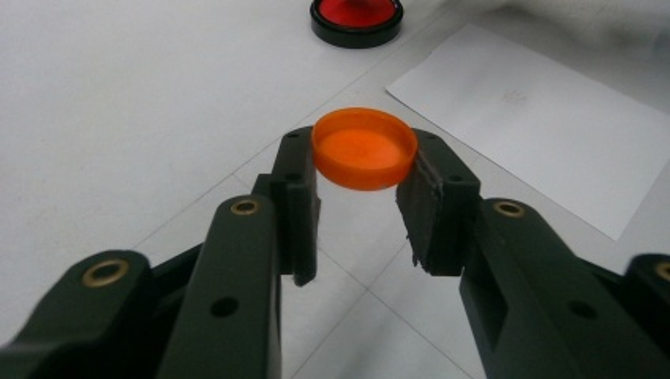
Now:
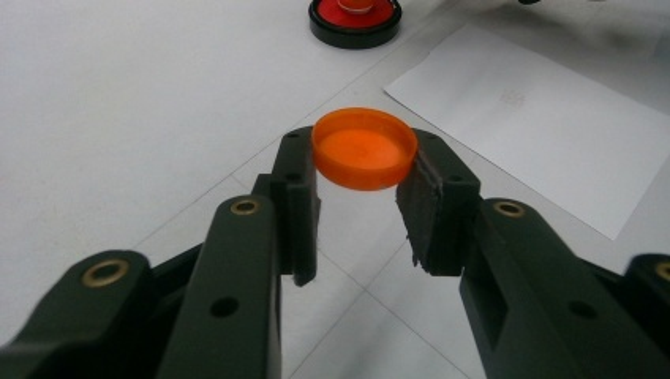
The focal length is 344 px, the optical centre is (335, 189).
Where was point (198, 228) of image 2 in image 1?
[198, 227]
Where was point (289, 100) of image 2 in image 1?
[291, 99]
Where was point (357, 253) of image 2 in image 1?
[359, 253]
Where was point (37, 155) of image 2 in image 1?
[37, 154]
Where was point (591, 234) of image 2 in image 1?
[593, 234]
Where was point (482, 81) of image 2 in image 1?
[484, 81]
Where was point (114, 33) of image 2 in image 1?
[115, 32]
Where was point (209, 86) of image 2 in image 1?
[210, 85]
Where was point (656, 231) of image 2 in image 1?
[658, 231]
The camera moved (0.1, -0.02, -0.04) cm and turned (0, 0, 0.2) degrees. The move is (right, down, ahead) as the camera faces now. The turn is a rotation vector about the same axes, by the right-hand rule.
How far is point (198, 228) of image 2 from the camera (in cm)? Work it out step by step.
Same point in image 1: (198, 227)
Lens distortion: small
With the camera's turn undone = (198, 227) rotated by (0, 0, -0.2) degrees = (198, 227)
Parallax in y = 227 - 228 = -1 px, too small to triangulate
Estimated depth ≈ 16.5 cm
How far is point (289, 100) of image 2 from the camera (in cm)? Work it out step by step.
Same point in image 1: (291, 99)
Lens distortion: small
With the camera's turn undone = (291, 99) rotated by (0, 0, -0.2) degrees = (291, 99)
Parallax in x = 291 - 289 = 2 px, too small to triangulate
Estimated depth ≈ 21.5 cm
